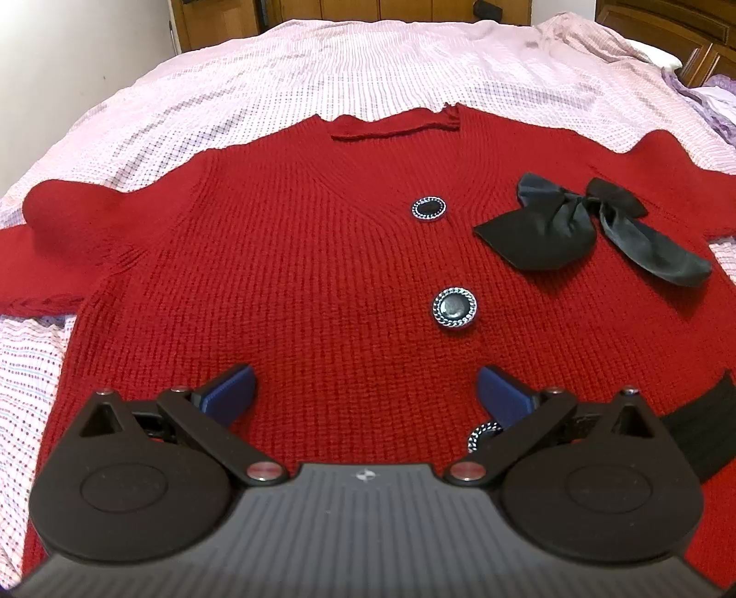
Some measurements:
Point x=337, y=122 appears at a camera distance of 30.8 cm.
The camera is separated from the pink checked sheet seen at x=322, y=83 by 39.5 cm.
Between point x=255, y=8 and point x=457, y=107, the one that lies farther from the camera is point x=255, y=8.
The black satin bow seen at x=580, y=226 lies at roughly 19.0 cm from the camera.
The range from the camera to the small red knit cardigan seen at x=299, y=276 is 18.1 cm.
